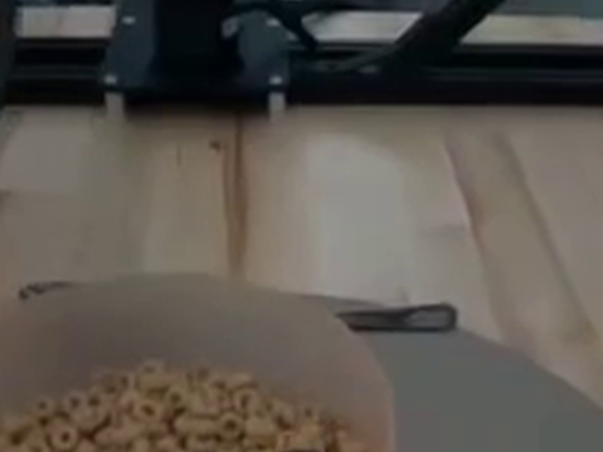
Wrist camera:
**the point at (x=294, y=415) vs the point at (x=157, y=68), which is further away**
point at (x=157, y=68)

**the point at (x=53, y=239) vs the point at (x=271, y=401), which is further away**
point at (x=53, y=239)

